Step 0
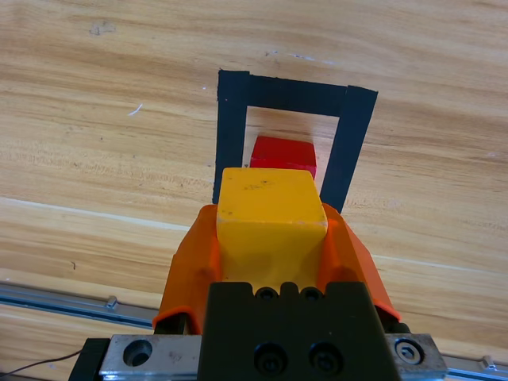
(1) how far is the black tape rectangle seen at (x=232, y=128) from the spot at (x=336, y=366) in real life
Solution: I get 17.8 cm.
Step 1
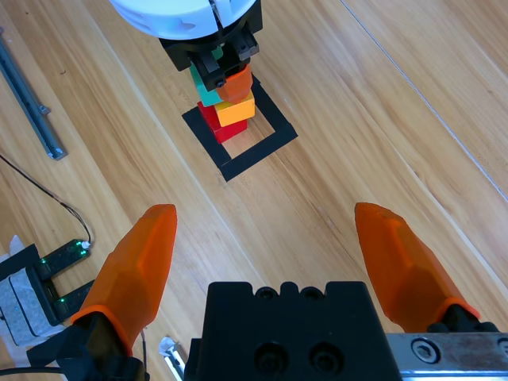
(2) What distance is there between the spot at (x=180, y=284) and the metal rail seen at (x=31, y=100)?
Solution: Best guess: 28.8 cm.
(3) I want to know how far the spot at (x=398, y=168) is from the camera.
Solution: The spot at (x=398, y=168) sits about 36.5 cm away.
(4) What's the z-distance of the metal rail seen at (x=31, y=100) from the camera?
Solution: 37.5 cm or so.
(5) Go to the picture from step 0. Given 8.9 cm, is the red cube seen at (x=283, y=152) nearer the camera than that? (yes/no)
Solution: No.
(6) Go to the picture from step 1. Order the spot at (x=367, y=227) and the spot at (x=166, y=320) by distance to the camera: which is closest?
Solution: the spot at (x=367, y=227)
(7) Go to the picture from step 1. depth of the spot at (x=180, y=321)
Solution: The spot at (x=180, y=321) sits about 34.3 cm away.
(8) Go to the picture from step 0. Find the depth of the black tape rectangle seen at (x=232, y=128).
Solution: Roughly 21.9 cm.
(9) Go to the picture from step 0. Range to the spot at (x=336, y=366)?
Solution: Estimated at 6.5 cm.
